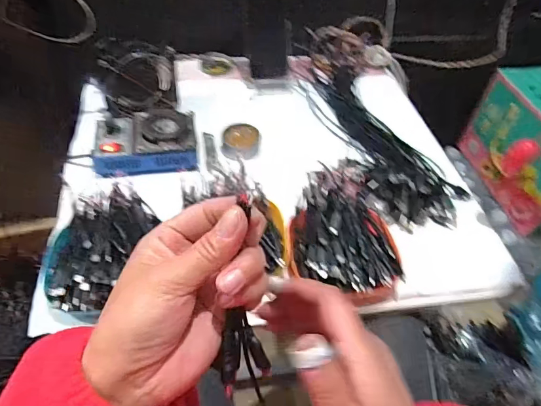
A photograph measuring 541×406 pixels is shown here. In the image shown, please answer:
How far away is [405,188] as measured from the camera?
0.600 meters

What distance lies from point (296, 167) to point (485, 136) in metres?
0.610

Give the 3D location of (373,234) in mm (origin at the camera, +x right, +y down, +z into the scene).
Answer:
(128, 40, 530)

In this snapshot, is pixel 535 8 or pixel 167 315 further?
pixel 535 8

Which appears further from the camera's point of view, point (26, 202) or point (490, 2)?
point (26, 202)

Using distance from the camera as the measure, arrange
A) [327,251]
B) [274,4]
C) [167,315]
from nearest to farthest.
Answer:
1. [167,315]
2. [327,251]
3. [274,4]

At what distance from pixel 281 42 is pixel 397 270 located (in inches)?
19.13

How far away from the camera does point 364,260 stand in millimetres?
502

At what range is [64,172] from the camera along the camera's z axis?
2.035 ft

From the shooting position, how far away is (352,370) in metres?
0.246

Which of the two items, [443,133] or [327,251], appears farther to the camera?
[443,133]

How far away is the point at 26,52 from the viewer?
2.832 ft

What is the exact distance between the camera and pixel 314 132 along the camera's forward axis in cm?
72.9

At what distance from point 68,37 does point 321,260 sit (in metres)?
0.619

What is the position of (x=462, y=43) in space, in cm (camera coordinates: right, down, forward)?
(42.8, -35.5, 94.6)

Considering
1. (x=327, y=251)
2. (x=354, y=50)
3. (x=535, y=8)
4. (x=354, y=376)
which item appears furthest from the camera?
(x=535, y=8)

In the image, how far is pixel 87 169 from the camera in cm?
62.8

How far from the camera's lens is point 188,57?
0.841m

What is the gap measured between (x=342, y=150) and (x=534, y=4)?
65.7 cm

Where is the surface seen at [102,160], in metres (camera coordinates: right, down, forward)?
(-0.238, -0.061, 0.603)

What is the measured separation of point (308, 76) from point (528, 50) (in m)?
0.578

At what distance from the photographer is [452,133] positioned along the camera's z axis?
1.162 meters

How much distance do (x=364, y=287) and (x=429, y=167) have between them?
0.259m
